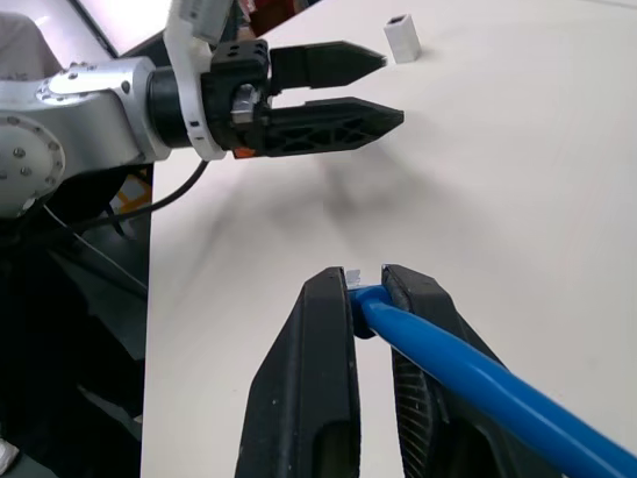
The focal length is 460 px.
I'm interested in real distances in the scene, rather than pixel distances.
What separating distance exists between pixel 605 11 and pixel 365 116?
0.213 m

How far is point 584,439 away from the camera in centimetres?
4.9

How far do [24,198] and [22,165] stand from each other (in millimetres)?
24

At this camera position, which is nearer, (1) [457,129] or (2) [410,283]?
(2) [410,283]

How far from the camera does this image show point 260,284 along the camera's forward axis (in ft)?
0.886

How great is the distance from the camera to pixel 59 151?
0.252 metres

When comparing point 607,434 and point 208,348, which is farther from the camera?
point 208,348

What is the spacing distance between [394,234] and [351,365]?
192 mm

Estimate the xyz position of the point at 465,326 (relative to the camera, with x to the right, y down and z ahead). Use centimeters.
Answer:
(2.4, 1.4, 7.3)

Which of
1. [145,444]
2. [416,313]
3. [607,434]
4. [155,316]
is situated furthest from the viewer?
[155,316]

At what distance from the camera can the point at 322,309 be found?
0.242 feet

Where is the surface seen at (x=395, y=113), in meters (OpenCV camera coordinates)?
(0.041, -0.066, 0.242)

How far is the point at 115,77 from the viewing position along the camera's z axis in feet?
0.828

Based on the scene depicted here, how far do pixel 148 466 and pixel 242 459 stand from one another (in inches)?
7.48

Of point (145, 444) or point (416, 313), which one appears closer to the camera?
point (416, 313)

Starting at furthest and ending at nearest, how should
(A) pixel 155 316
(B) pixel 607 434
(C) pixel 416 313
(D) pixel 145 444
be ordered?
(A) pixel 155 316, (D) pixel 145 444, (B) pixel 607 434, (C) pixel 416 313

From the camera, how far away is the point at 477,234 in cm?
22.6

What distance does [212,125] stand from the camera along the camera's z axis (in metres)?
0.249

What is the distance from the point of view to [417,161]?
288 millimetres

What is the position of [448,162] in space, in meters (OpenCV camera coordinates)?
(0.078, -0.046, 0.275)

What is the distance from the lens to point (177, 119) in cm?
25.9

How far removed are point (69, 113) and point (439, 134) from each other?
0.219m
